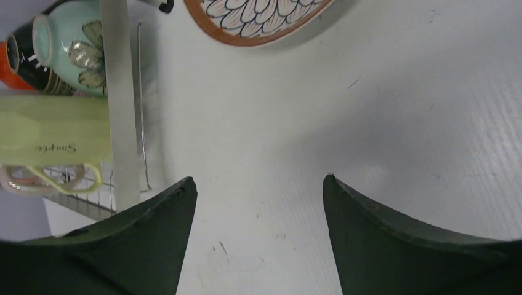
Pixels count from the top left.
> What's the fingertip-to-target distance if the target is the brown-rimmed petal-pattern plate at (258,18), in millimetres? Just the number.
166
